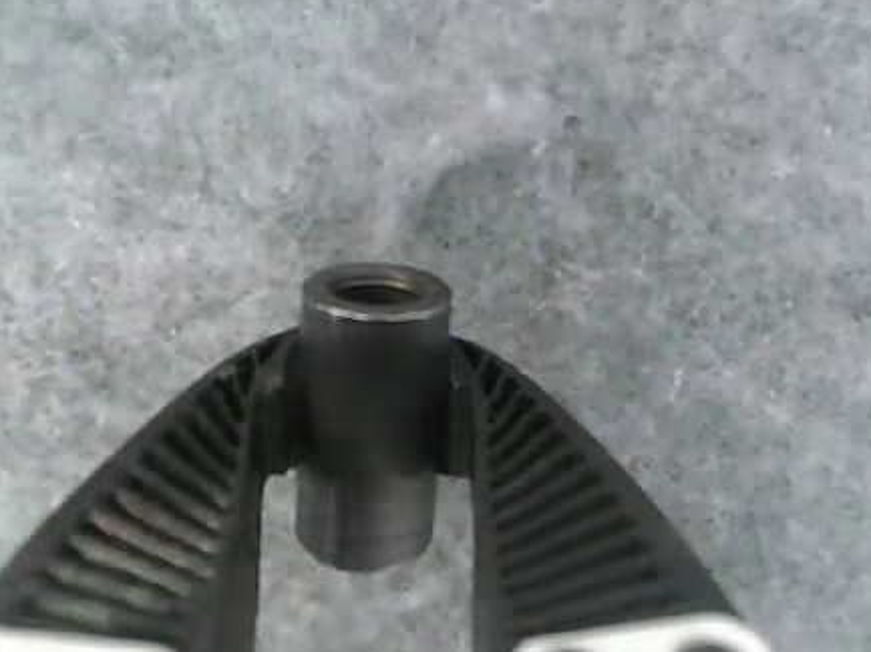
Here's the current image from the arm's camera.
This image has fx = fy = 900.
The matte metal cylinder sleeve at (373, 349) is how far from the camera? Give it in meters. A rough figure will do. Its depth is about 0.11 meters.
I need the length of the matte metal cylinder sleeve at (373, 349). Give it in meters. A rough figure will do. It measures roughly 0.04 meters.
